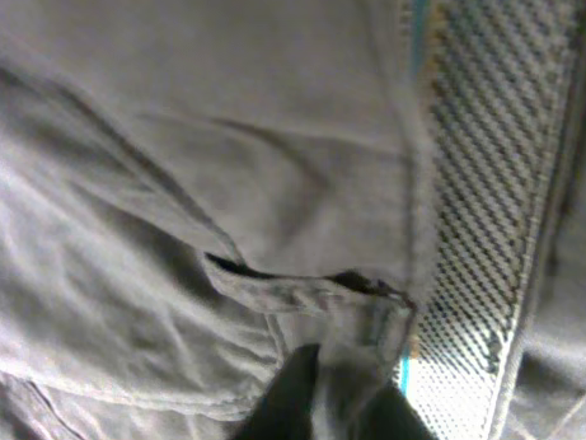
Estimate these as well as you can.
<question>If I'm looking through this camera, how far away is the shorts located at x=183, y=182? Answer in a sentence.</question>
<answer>From the viewpoint of this photo, the shorts located at x=183, y=182 are 9.1 cm away.</answer>
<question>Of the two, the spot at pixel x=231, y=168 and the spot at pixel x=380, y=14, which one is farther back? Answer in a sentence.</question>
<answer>Checking the spot at pixel x=231, y=168 against the spot at pixel x=380, y=14, the farther from the camera turns out to be the spot at pixel x=231, y=168.</answer>
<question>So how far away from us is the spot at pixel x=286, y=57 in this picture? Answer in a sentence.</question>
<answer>Seen from the camera, the spot at pixel x=286, y=57 lies at a depth of 6.9 cm.</answer>
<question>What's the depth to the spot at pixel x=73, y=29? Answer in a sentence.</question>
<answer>The scene depth at the spot at pixel x=73, y=29 is 8.5 cm.</answer>
